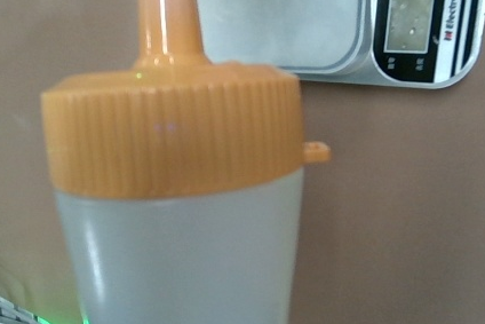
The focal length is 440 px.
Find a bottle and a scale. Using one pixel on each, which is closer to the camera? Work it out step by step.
Bottle: pixel (177, 152), depth: about 7.0 cm
Scale: pixel (378, 2), depth: about 22.9 cm
Comparison: 7.0 < 22.9
Closer to the camera: bottle
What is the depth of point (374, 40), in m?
0.234
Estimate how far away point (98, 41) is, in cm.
36.8
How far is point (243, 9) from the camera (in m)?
0.253
